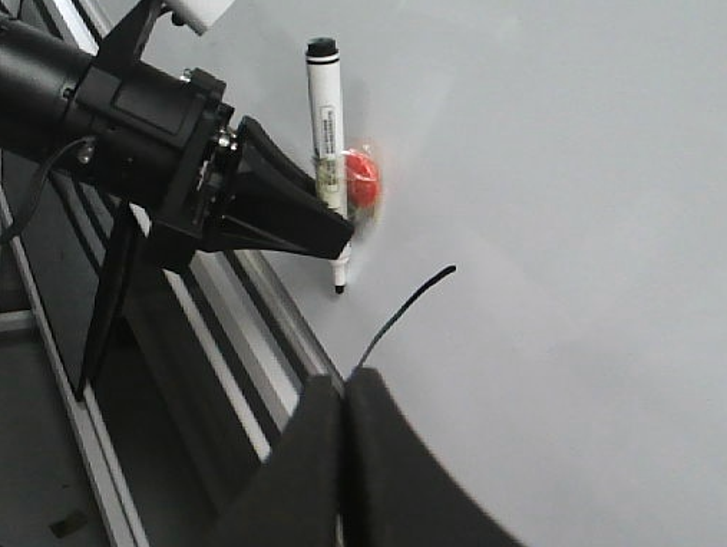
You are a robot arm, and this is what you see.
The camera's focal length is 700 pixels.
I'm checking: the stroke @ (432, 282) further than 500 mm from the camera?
no

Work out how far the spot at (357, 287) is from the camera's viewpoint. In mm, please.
382 mm

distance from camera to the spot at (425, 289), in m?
0.339 m

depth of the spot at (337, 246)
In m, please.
0.355 m

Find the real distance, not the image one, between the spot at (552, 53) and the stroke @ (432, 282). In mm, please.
116 mm

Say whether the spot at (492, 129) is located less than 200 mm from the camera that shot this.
no

